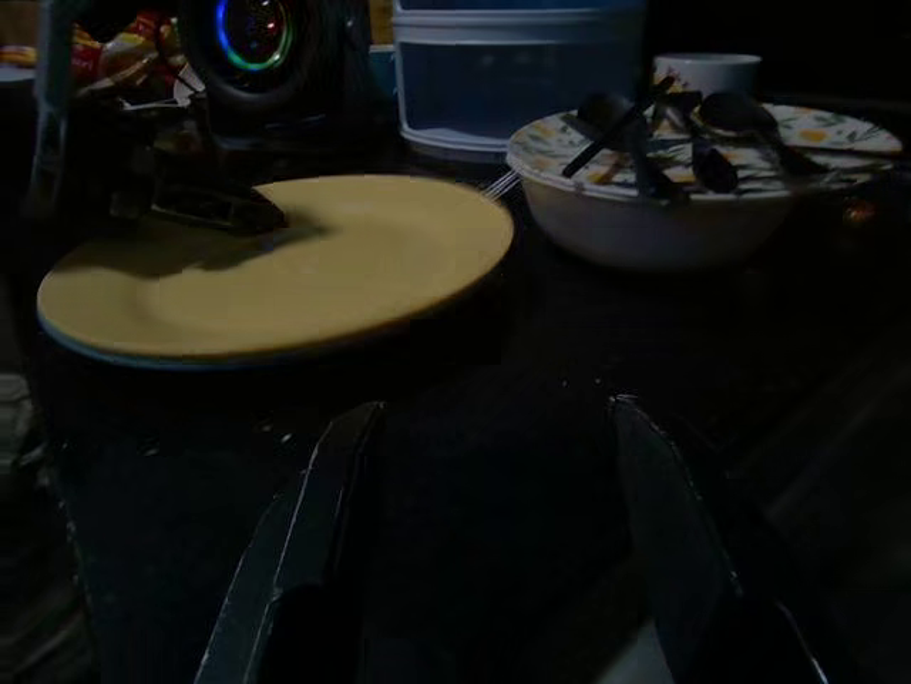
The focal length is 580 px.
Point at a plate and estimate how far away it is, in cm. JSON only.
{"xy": [285, 264], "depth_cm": 28.6}
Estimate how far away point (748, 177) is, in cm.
24.4
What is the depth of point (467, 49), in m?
0.466
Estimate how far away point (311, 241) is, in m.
0.312
